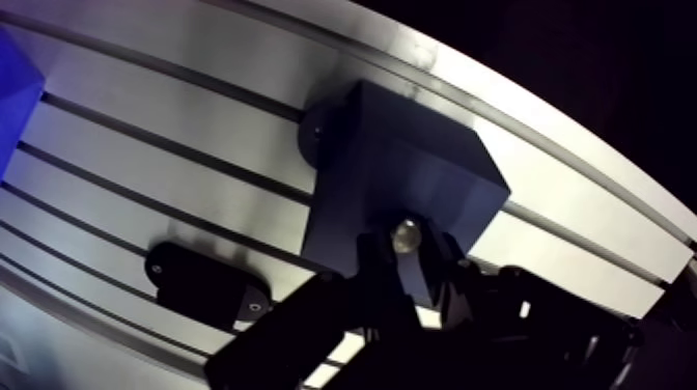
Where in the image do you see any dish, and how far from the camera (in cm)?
Dish not visible
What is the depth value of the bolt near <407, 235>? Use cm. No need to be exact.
17 centimeters
